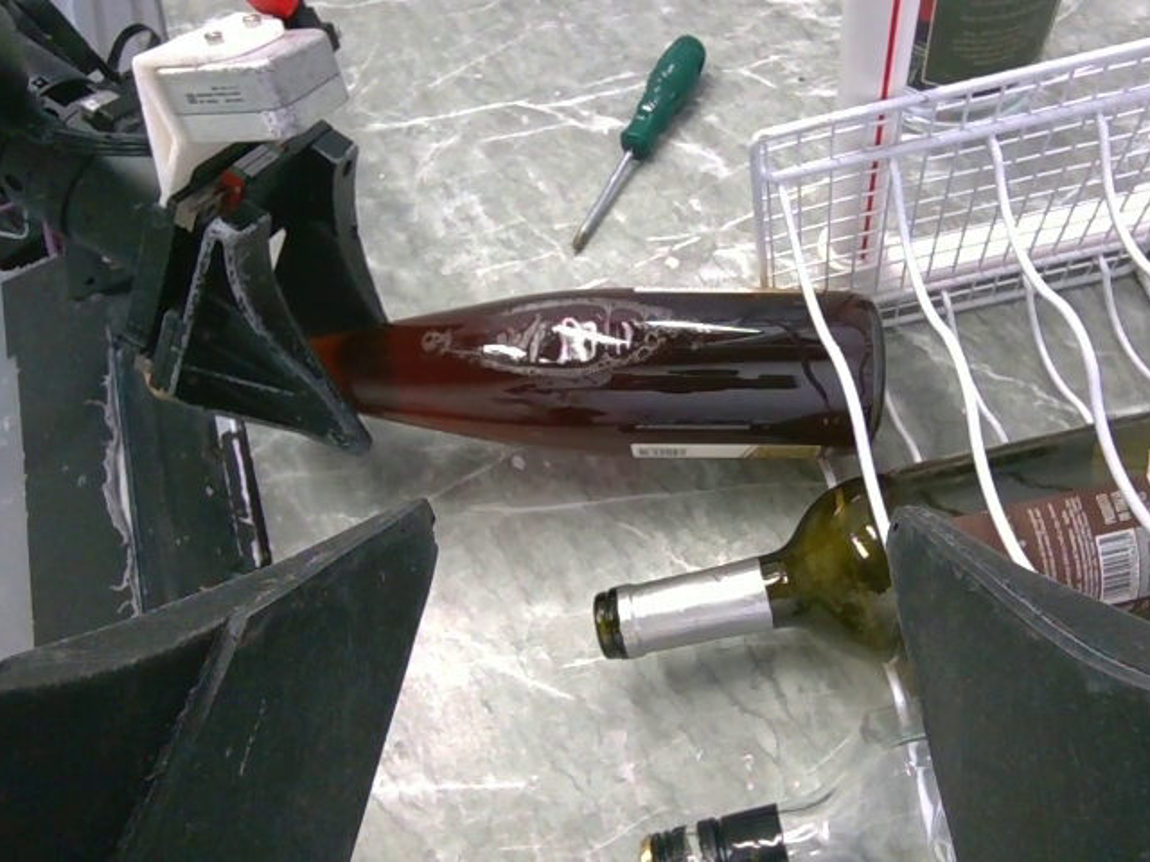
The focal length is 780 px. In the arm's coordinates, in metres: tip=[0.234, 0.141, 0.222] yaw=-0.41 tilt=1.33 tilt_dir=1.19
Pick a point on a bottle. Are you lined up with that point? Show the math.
Bottle: pixel (647, 372)
Spot straight below the gripper: (731, 685)
Gap right in the image ~ -0.026 m
Gap up in the image ~ 0.111 m
Image right, in the arm's axes = (cos(yaw), sin(yaw)) = (cos(-0.41), sin(-0.41)) = (0.917, -0.399)
Image up, in the arm's axes = (-sin(yaw), cos(yaw)) = (0.399, 0.917)
Move = gap right * image right + gap up * image up = -0.026 * (0.917, -0.399) + 0.111 * (0.399, 0.917) = (0.020, 0.112) m
Goal = tip + move = (0.234, 0.141) + (0.020, 0.112) = (0.254, 0.253) m
Distance to move = sqrt(0.020**2 + 0.112**2) = 0.114 m
Lined up (within 0.02 m)? 0.114 >= 0.02, so no
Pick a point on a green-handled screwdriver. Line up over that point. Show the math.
Green-handled screwdriver: pixel (680, 67)
Spot straight below the gripper: (731, 685)
Gap right in the image ~ -0.021 m
Gap up in the image ~ 0.358 m
Image right, in the arm's axes = (cos(yaw), sin(yaw)) = (cos(-0.41), sin(-0.41)) = (0.917, -0.399)
Image up, in the arm's axes = (-sin(yaw), cos(yaw)) = (0.399, 0.917)
Move = gap right * image right + gap up * image up = -0.021 * (0.917, -0.399) + 0.358 * (0.399, 0.917) = (0.124, 0.337) m
Goal = tip + move = (0.234, 0.141) + (0.124, 0.337) = (0.358, 0.478) m
Distance to move = sqrt(0.124**2 + 0.337**2) = 0.359 m
Lined up already (within 0.02 m)? 0.359 >= 0.02, so no
